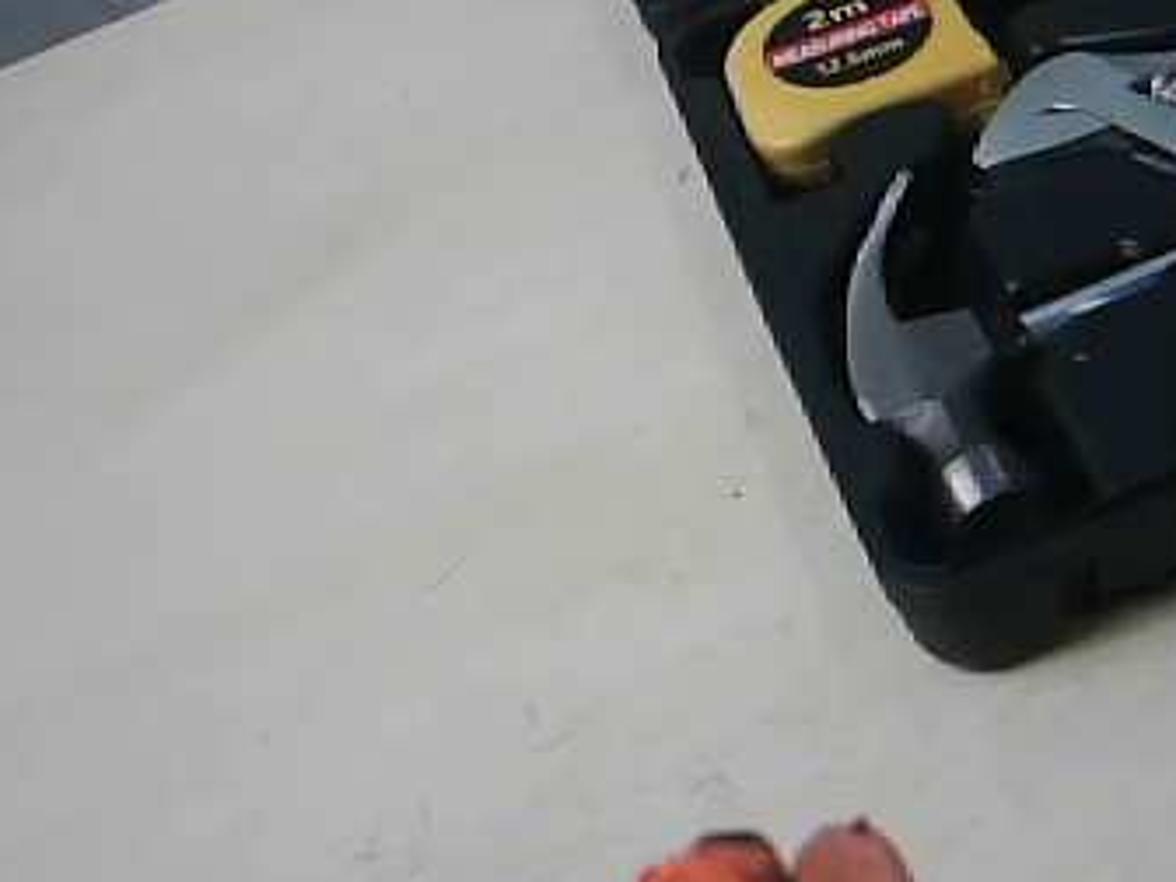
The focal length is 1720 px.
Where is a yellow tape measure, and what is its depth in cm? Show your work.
Pixel: (855, 43)
Edges: (741, 111), (971, 28)
Size in pixels = sqrt((971 - 741)**2 + (111 - 28)**2) = 245 px
Real size ~ 5.6 cm
Distance from the camera = focal length * real size / size in pixels = 1720 * 5.6 / 245 = 39.3 cm
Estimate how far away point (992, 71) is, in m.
0.38
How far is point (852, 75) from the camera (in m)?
0.39
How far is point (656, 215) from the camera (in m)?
0.44
